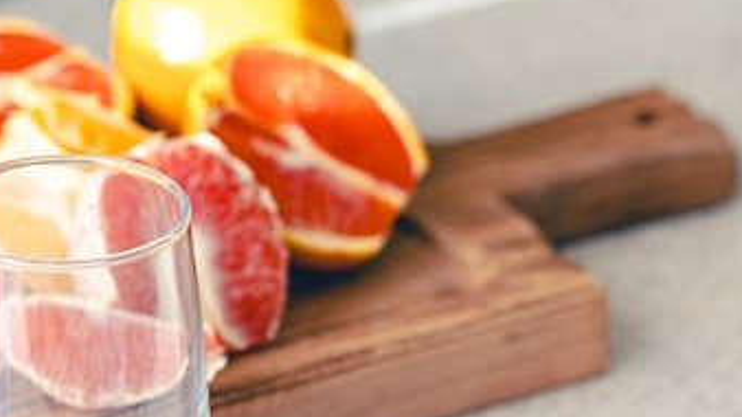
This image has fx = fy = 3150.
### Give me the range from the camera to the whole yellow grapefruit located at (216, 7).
1075 millimetres

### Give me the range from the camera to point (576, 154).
1129 millimetres

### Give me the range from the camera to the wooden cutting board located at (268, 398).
985 millimetres

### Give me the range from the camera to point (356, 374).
999 millimetres

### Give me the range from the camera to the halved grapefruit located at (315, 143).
1045 millimetres

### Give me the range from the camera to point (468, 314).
1023 millimetres

